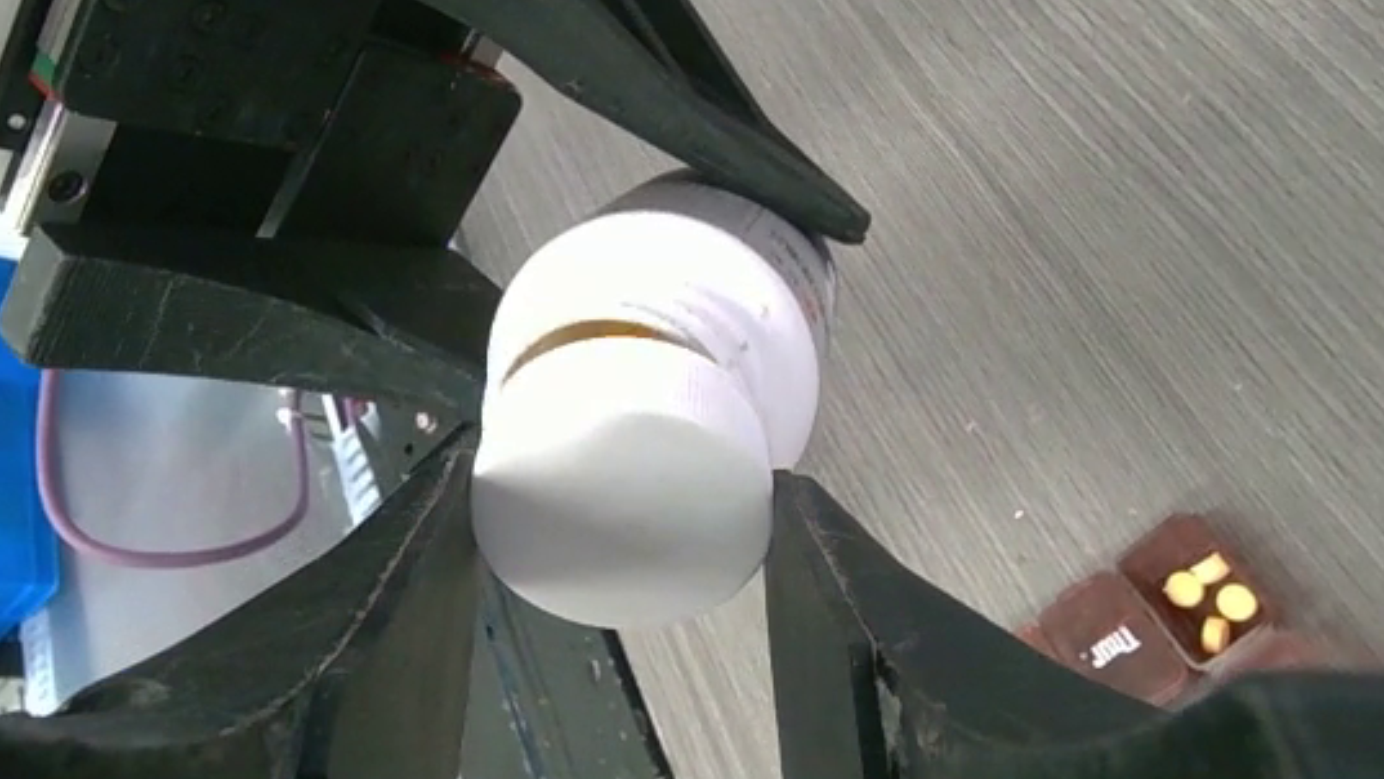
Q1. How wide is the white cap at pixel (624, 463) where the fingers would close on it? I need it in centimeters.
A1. 3.7 centimeters

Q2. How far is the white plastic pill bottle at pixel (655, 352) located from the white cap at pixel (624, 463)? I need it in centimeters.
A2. About 1.4 centimeters.

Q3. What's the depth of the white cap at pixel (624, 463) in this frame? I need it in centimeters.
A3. Roughly 13.4 centimeters.

